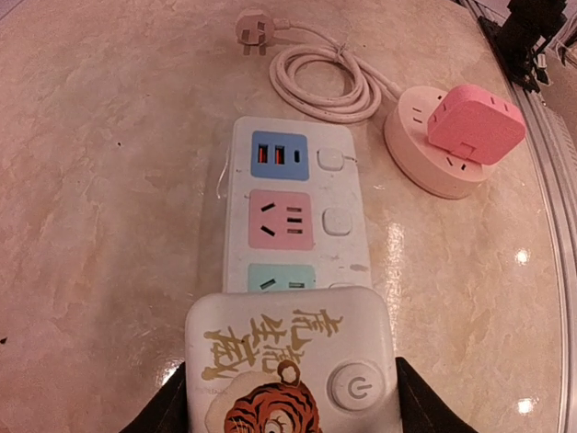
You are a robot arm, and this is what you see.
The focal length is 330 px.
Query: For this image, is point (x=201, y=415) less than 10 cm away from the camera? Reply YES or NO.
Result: YES
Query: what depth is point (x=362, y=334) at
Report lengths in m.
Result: Roughly 0.078 m
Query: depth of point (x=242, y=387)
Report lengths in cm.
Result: Roughly 7.0 cm
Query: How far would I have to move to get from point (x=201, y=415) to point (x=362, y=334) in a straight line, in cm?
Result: Roughly 4.6 cm
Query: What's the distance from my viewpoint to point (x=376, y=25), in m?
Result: Roughly 0.347 m
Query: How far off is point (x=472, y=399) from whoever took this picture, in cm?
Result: Roughly 17.3 cm
